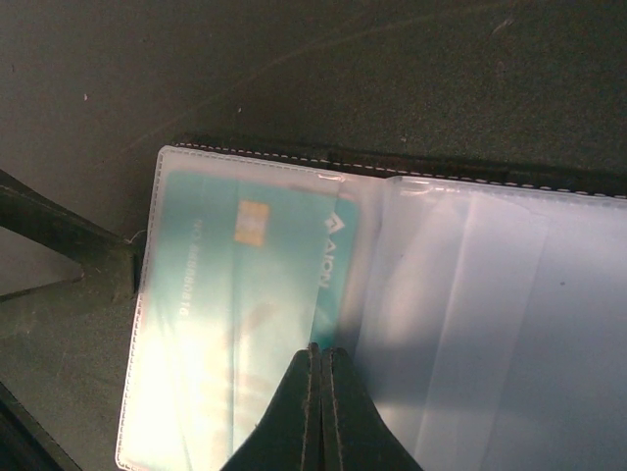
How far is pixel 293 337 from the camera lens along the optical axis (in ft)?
0.310

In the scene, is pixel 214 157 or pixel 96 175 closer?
pixel 214 157

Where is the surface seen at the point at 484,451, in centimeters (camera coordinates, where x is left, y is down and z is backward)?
(-3.7, 4.5, -8.0)

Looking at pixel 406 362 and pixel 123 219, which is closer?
pixel 406 362

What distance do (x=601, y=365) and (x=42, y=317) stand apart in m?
0.134

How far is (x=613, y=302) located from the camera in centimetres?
7.1

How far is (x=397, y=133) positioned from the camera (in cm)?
9.3

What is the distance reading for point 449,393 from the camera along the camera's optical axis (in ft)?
0.271

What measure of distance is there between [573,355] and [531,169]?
1.49 inches

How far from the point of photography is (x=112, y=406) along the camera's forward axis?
0.462ft

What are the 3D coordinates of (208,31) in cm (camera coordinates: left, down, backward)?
(3.2, -6.5, -12.1)

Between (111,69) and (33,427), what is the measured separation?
15.6 cm

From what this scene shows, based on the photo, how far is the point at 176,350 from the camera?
4.22 inches

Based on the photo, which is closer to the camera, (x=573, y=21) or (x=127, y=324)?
(x=573, y=21)

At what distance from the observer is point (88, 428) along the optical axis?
14.7 centimetres

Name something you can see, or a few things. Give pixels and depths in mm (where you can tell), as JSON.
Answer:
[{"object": "open card holder", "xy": [255, 152]}, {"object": "clear sleeves", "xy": [490, 325]}, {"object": "teal credit card", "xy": [240, 294], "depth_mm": 99}]

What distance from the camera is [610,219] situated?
7.1 cm

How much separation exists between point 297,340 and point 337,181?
0.131 ft
